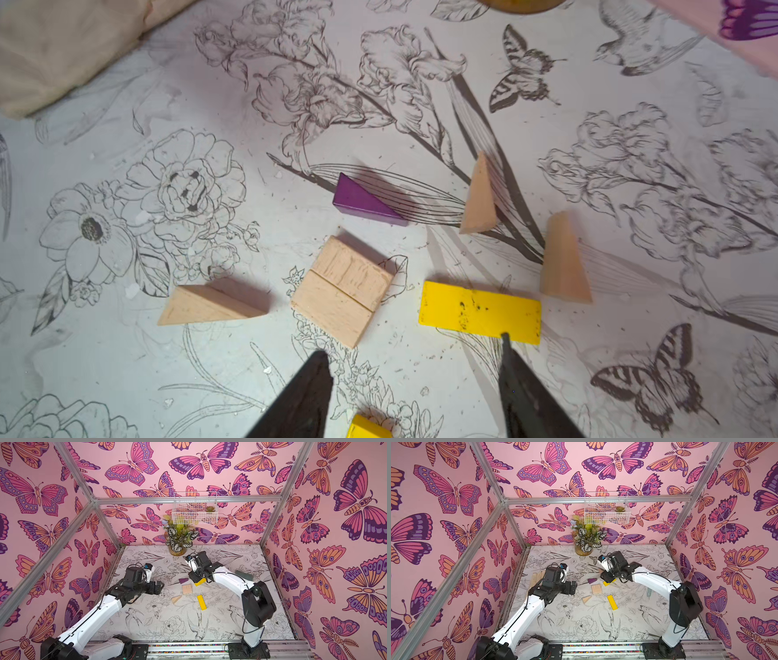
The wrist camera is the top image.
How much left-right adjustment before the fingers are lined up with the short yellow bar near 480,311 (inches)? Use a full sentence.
Lining my fingers up with the short yellow bar near 480,311 takes a sideways move of 1.9 in right.
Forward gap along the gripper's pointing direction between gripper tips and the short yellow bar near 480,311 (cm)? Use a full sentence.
Counting only the direction the gripper points, the short yellow bar near 480,311 is ahead of the jaw tips by 10.3 cm.
